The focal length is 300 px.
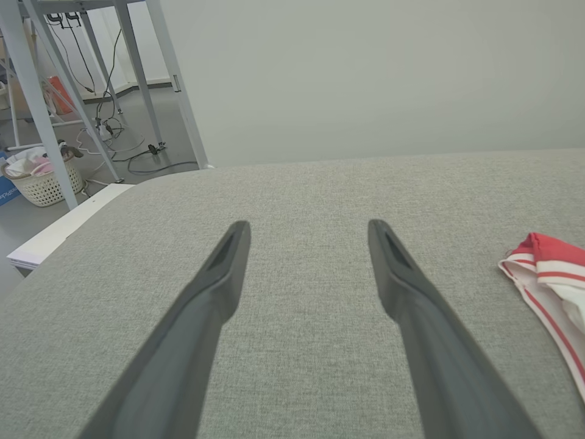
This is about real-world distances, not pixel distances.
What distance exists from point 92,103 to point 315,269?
112.50 inches

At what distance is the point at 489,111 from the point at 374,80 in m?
0.235

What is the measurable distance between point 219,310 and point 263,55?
0.597m

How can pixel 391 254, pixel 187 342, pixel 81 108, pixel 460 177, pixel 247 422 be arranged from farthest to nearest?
pixel 81 108 > pixel 460 177 > pixel 247 422 > pixel 391 254 > pixel 187 342

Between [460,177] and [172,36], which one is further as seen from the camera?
[172,36]

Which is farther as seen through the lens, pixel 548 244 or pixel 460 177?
pixel 460 177

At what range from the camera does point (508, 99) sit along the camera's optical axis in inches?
21.31

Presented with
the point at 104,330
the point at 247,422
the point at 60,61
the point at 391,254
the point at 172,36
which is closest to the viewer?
the point at 391,254

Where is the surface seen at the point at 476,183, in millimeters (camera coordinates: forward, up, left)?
(324, 40, -206)

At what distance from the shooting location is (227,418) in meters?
0.177

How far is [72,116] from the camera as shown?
8.129 ft

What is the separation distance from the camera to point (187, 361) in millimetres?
63

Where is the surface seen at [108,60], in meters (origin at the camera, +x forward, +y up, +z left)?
(2.398, 1.324, 1.527)

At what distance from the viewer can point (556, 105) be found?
1.750 feet

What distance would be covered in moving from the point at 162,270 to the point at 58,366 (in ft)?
0.333

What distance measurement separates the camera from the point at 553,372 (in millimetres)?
167

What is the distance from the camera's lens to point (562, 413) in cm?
15.2

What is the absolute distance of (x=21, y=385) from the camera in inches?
8.23

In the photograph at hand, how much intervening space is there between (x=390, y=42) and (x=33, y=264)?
87.1 centimetres

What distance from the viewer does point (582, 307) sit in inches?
6.71

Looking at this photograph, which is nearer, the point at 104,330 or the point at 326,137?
the point at 104,330

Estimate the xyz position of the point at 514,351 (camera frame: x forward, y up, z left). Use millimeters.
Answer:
(179, -82, -137)

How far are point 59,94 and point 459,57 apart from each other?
2991 mm
